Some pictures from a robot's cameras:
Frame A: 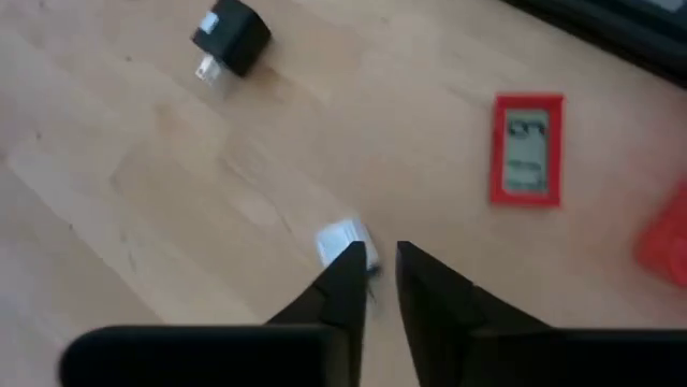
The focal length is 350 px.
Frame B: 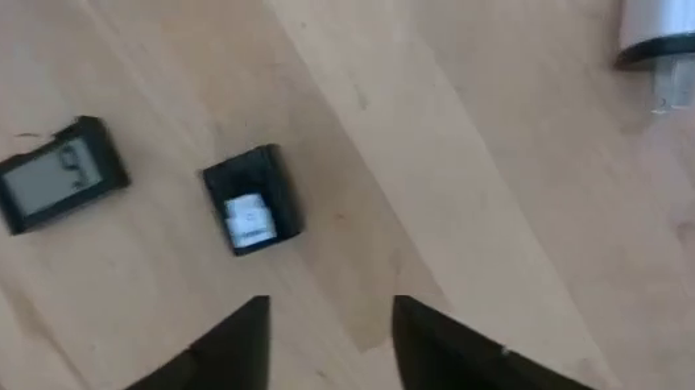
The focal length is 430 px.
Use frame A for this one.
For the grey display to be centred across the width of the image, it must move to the left.
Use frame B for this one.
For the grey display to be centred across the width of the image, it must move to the right.
